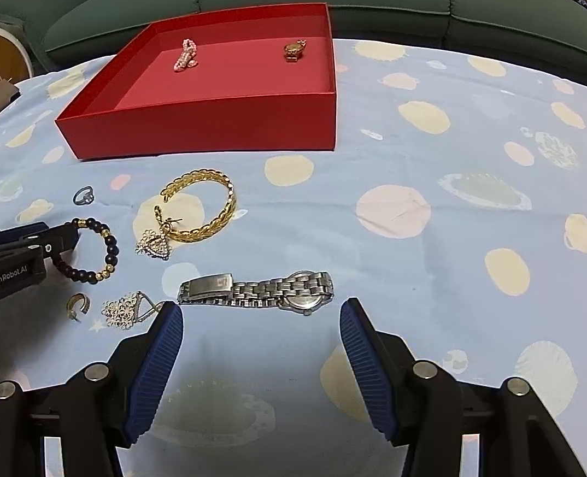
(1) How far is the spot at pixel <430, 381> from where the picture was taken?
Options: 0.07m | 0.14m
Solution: 0.07m
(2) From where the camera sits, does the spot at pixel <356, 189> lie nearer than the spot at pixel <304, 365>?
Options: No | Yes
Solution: No
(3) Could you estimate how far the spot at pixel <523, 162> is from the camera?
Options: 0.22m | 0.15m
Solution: 0.22m
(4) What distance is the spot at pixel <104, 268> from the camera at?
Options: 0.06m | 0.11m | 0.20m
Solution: 0.20m
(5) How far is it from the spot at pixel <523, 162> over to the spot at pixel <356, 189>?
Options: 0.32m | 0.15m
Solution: 0.15m
